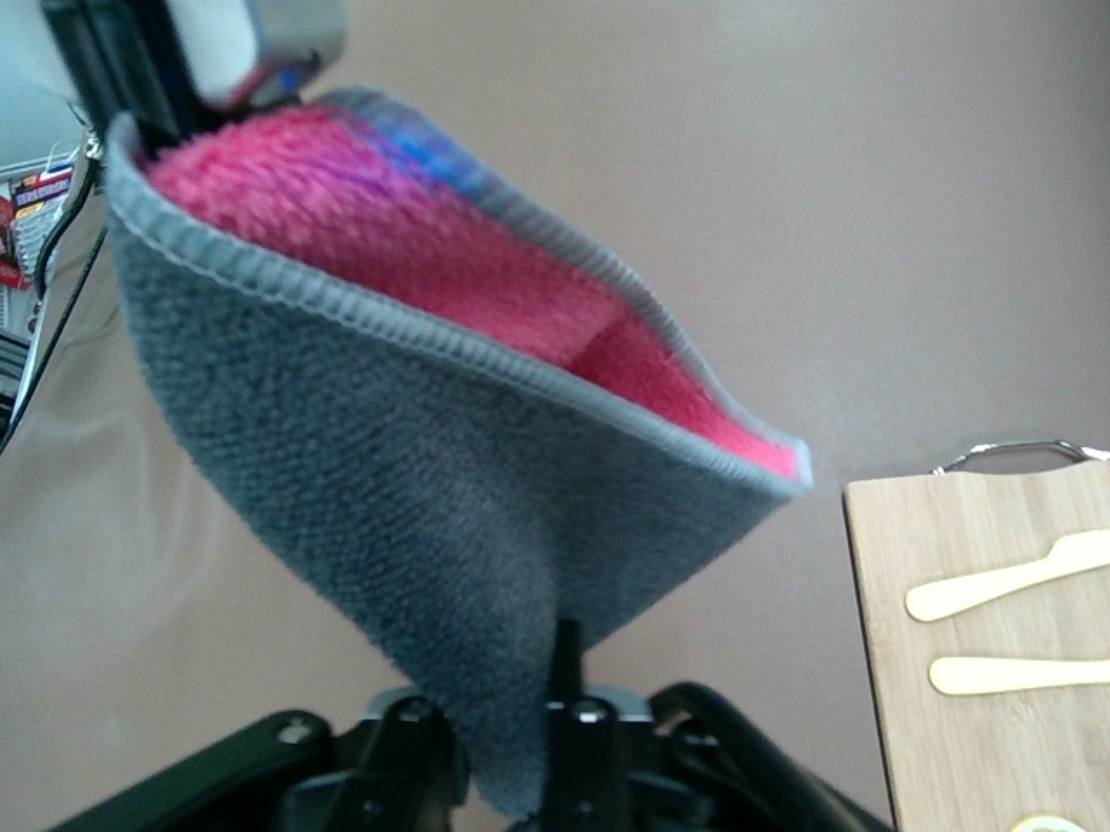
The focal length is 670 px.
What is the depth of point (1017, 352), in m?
0.49
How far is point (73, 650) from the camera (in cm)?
62.8
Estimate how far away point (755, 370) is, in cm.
54.2
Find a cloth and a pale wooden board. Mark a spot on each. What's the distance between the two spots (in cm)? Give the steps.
Cloth: pixel (441, 399), depth ≈ 10.8 cm
Pale wooden board: pixel (977, 763), depth ≈ 42.1 cm
Difference in the image plane ≈ 36.0 cm
Depth difference = 42.1 - 10.8 = 31.3 cm
Distance = √(difference in the image plane² + depth difference²) = √(36.0² + 31.3²) = 47.7 cm
